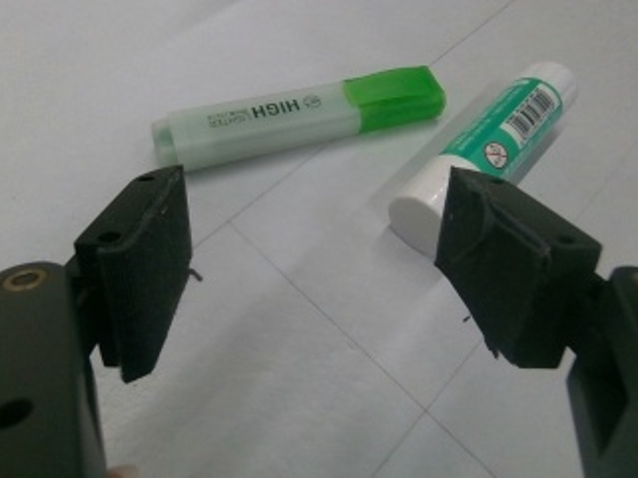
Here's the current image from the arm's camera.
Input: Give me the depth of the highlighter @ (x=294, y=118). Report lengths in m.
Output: Roughly 0.170 m.
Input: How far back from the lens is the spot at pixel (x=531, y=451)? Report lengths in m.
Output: Roughly 0.133 m.
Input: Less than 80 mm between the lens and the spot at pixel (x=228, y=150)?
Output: Nope.
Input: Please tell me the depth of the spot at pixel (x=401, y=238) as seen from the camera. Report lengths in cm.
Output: Roughly 16.3 cm.
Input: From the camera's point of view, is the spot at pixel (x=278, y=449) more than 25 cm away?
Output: Nope.
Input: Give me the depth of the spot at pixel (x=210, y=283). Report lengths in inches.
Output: Roughly 5.8 in.
